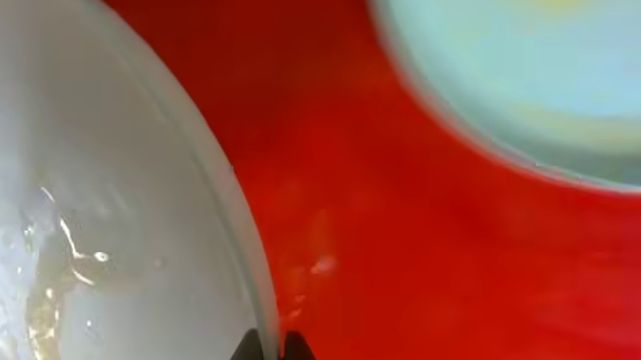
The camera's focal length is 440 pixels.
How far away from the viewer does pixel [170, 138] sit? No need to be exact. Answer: Its depth is about 10 cm.
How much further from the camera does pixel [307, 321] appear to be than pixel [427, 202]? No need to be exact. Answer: Roughly 3 cm.
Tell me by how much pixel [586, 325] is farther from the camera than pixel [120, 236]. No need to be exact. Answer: 7 cm more distance.
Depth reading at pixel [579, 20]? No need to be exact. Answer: It's about 17 cm away.
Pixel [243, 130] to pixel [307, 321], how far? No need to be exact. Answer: Straight line: 11 cm.
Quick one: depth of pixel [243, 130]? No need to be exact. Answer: The camera is 24 cm from pixel [243, 130].
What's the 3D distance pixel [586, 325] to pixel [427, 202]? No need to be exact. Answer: Somewhere around 8 cm.
